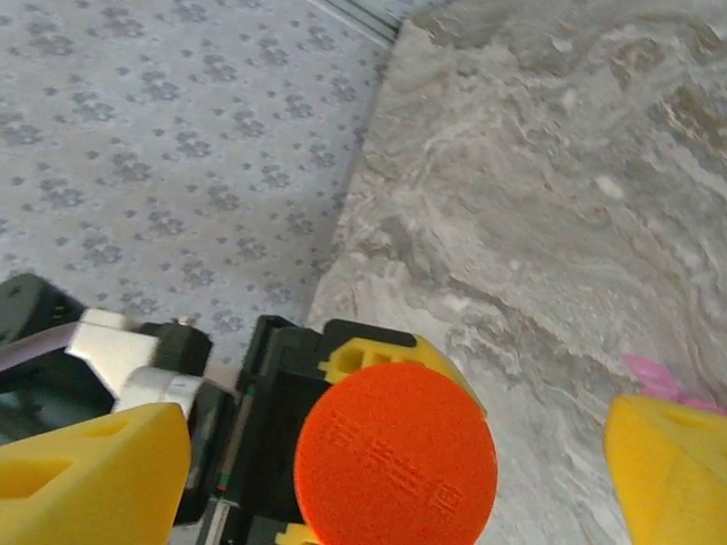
end effector approach offset of the round orange plastic cap (centimetres): 1.7
Own-frame vertical fingertip shift toward the round orange plastic cap: down
